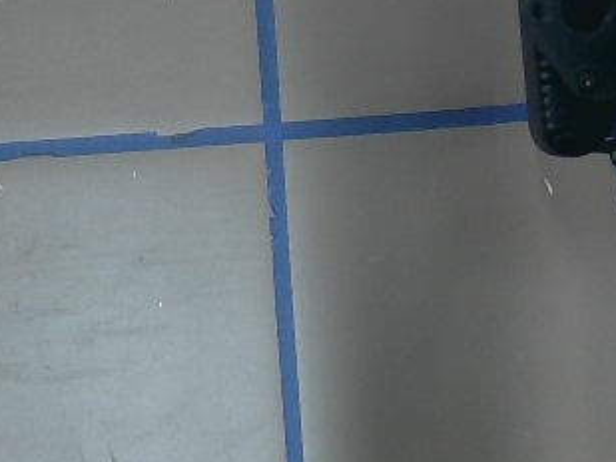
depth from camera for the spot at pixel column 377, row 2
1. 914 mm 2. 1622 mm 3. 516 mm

3

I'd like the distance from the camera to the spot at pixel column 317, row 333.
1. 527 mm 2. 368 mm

1

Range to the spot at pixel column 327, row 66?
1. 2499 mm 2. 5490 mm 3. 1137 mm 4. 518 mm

4

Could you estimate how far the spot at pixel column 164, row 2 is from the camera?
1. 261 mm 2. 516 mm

2

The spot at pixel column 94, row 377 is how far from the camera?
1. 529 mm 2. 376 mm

1

